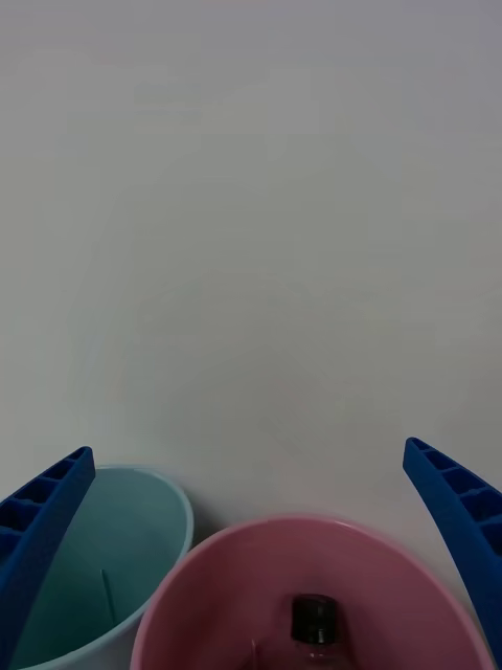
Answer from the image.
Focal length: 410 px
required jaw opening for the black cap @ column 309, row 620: 0.029 m.
